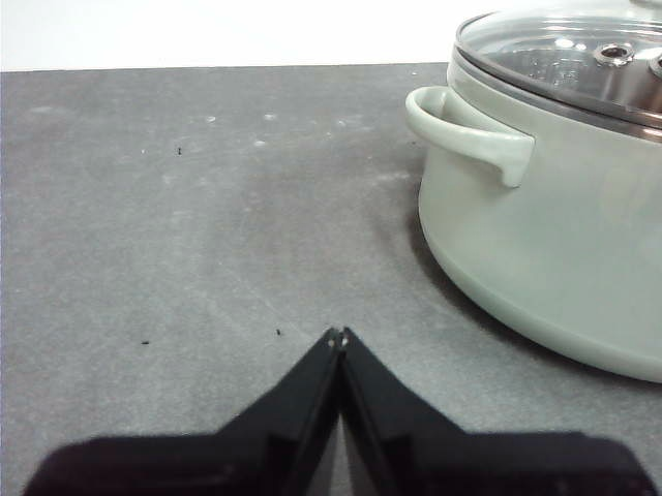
Input: Can you see the lidded pot?
Output: Yes
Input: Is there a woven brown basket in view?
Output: No
Input: Give me the range from the camera to pixel column 633, row 375. Use metres.
Output: 0.229 m
Input: From the camera, how far is the table at column 186, row 227 in metres?
Output: 0.350 m
